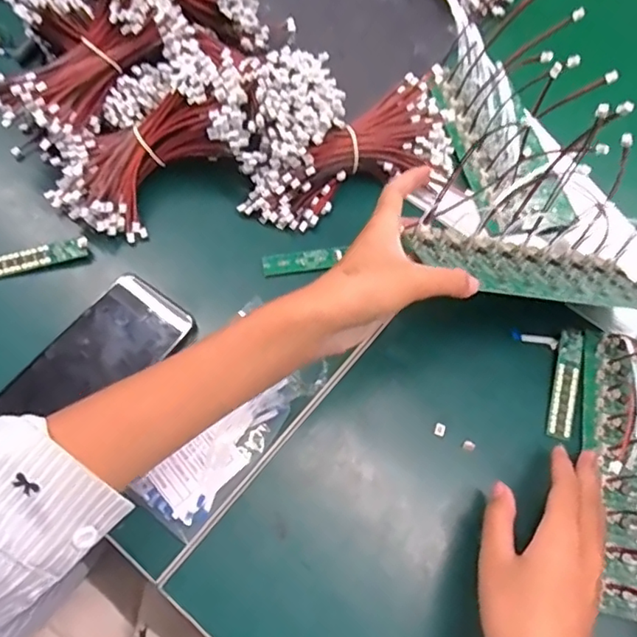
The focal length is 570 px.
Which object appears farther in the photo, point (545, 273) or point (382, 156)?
point (382, 156)

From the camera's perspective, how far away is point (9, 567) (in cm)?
27.9

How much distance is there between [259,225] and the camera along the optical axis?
46.8 centimetres

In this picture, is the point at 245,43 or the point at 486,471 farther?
the point at 245,43

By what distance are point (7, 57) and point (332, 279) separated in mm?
414

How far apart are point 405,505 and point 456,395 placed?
9.0 centimetres

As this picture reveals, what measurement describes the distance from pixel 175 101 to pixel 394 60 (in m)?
0.235

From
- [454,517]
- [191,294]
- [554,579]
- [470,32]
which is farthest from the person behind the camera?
[470,32]

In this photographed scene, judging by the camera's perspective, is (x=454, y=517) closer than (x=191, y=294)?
Yes

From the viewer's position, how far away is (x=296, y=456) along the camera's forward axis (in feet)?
1.270

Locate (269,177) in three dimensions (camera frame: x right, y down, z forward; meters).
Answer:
(-0.040, -0.114, 0.459)

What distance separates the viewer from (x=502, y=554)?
0.324 metres

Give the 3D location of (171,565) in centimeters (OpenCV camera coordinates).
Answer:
(-9.2, 15.5, 35.7)

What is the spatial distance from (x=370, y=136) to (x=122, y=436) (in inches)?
11.96

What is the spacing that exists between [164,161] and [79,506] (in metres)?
0.275

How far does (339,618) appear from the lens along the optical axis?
352mm

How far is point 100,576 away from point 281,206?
34.2cm

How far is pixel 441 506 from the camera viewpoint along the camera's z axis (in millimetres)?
382

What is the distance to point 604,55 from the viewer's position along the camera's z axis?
828 millimetres

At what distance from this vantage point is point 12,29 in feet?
1.734

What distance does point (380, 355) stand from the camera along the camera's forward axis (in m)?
0.428

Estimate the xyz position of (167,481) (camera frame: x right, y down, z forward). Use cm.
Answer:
(-9.9, 10.7, 37.3)

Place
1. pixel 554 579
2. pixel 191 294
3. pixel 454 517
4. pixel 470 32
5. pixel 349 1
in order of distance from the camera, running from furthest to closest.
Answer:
pixel 349 1
pixel 470 32
pixel 191 294
pixel 454 517
pixel 554 579
